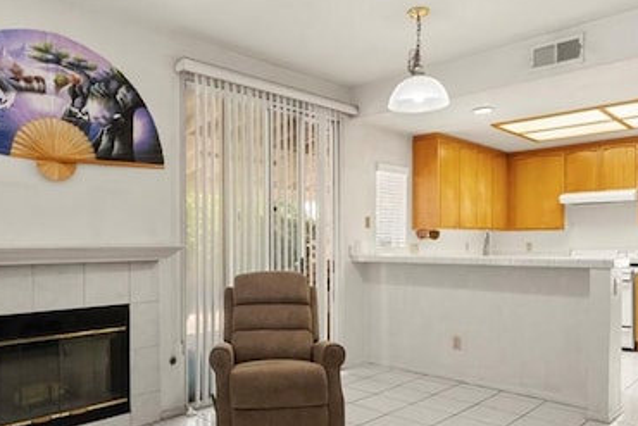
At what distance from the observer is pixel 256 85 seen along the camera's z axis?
4.19 m

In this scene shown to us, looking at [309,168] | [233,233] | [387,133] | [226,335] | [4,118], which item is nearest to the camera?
[4,118]

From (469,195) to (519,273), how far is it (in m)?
2.37

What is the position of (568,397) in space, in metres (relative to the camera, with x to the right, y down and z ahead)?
(1.86, 1.40, 4.02)

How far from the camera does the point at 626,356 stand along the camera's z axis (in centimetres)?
583

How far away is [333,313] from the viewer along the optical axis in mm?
4919

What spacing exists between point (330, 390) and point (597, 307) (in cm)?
208

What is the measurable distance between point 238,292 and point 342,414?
1065 mm

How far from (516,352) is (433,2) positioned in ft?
9.01

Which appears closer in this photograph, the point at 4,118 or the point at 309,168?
the point at 4,118

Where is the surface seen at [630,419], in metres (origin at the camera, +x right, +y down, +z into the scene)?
(2.14, 1.45, 3.74)

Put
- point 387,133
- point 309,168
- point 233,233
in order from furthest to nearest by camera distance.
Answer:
point 387,133 → point 309,168 → point 233,233

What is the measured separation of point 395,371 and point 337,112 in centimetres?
255

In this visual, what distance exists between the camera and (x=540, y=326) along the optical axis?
4190 mm

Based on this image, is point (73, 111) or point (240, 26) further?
point (240, 26)

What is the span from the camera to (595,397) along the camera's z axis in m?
3.73

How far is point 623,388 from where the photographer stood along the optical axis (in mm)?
4523

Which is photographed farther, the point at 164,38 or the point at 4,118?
the point at 164,38

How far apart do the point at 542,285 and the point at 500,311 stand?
396mm

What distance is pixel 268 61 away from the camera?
442cm

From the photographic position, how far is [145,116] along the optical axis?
11.6 feet

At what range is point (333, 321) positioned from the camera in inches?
193

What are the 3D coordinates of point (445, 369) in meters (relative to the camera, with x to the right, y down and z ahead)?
(1.12, 1.42, 4.68)
